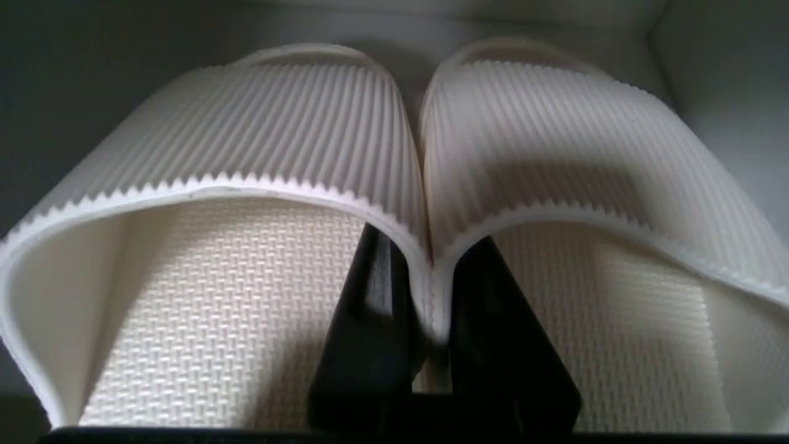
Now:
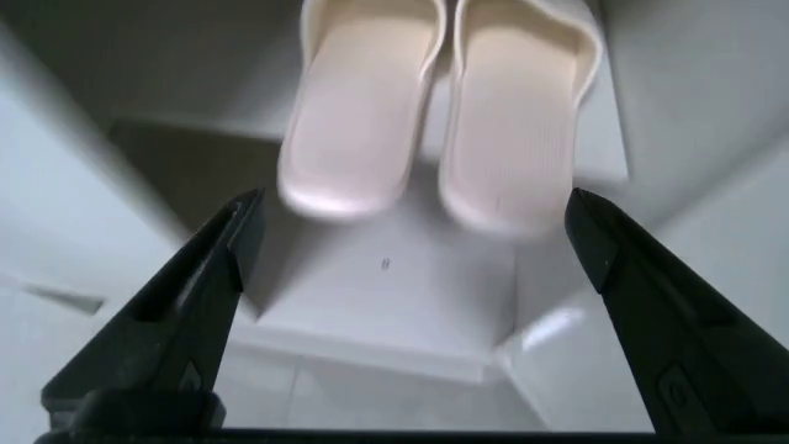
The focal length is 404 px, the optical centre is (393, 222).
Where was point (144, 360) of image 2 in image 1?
on the gripper
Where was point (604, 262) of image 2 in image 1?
on the gripper
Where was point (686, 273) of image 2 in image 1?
on the gripper
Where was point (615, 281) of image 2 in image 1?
on the gripper
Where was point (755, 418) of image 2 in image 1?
on the gripper
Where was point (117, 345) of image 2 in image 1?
on the gripper
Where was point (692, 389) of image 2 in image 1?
on the gripper
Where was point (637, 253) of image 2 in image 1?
on the gripper
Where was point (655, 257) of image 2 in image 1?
on the gripper
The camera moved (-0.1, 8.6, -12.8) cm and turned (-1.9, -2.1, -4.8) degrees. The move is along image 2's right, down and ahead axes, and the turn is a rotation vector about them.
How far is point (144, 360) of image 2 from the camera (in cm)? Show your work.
In image 1: it moves with the camera, so can't triangulate
Depth by eye ~ 6.7 cm
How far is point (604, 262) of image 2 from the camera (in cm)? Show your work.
In image 1: it moves with the camera, so can't triangulate
Depth by eye ~ 10.4 cm
